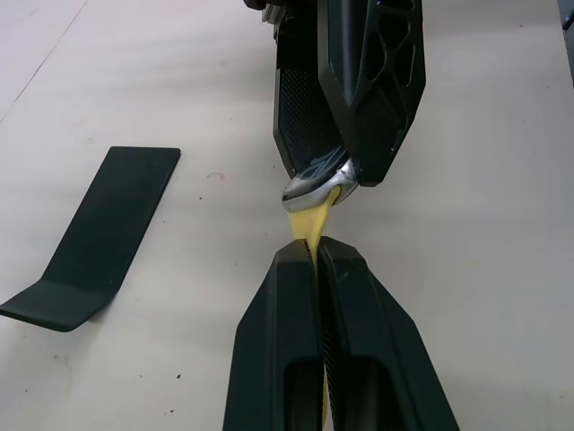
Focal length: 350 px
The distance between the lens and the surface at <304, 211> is 0.098 m.
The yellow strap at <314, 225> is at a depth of 0.094 m.
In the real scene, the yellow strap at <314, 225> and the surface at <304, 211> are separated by 0.006 m, point to point.
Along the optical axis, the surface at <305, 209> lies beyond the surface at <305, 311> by 0.031 m.
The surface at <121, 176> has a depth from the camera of 0.234 m.
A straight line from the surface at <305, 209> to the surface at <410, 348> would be 0.047 m long.
